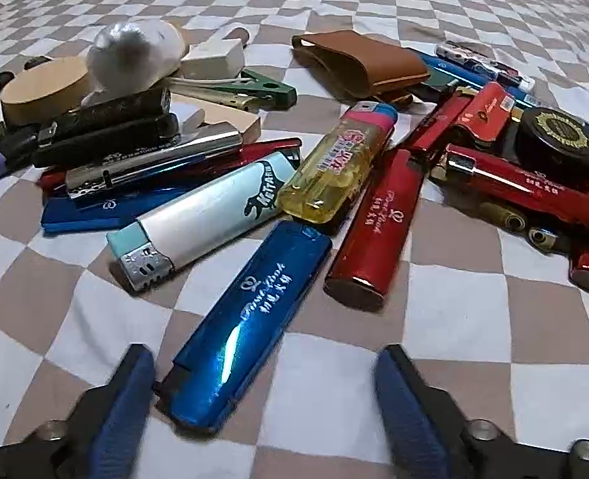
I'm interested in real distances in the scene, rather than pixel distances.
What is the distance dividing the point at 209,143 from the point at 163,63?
70 millimetres

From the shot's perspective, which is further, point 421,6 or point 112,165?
point 421,6

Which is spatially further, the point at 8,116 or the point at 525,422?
the point at 8,116

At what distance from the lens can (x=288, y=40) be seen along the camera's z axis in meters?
0.283

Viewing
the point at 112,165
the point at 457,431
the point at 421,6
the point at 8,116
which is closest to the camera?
the point at 457,431

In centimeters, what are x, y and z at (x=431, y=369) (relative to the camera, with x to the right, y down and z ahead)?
(4.3, 3.9, 11.3)

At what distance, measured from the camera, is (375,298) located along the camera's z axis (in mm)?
132

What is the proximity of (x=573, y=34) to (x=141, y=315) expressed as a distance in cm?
54.3

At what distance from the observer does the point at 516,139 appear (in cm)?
17.9

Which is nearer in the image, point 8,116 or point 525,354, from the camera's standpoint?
point 525,354

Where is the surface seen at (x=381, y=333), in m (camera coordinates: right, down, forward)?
(0.028, 0.030, 0.123)

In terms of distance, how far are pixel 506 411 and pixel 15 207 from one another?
0.221 metres

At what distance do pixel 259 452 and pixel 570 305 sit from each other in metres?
0.127

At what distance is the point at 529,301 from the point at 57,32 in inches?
18.38

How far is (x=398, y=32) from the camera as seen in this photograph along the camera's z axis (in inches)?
11.34

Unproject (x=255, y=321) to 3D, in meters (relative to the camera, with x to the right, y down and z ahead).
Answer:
(-0.012, 0.025, 0.117)

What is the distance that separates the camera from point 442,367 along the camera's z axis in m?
0.113

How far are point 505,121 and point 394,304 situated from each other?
12.9cm

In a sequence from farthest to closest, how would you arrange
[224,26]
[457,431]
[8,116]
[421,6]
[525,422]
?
1. [421,6]
2. [224,26]
3. [8,116]
4. [525,422]
5. [457,431]

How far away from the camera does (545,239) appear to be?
0.487 ft

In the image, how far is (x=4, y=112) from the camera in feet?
0.621

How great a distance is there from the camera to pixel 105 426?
0.244 feet

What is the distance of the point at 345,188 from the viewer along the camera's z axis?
14.8cm
